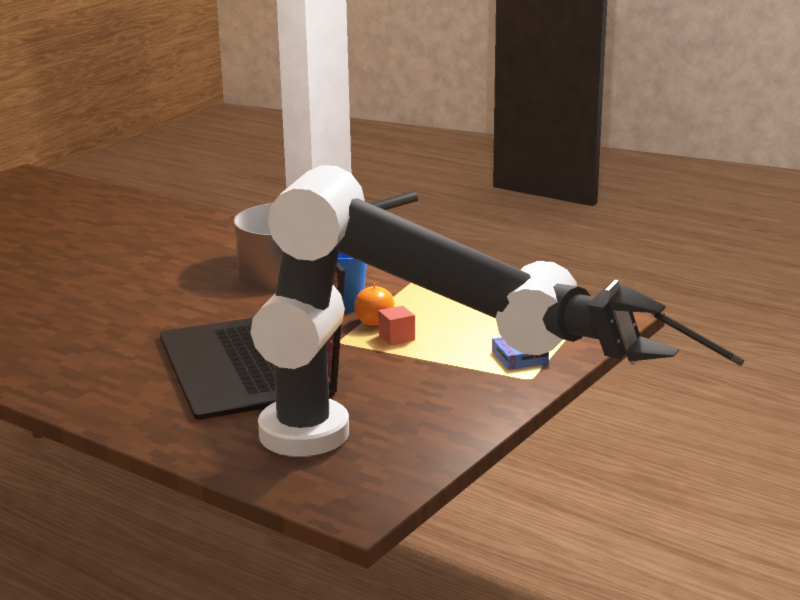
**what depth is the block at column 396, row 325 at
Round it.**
About 213 cm

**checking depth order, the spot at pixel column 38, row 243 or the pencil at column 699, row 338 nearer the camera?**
The pencil at column 699, row 338

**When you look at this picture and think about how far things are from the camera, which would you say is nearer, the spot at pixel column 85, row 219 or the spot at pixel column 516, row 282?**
The spot at pixel column 516, row 282

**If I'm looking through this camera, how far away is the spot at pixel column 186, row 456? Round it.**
About 180 cm

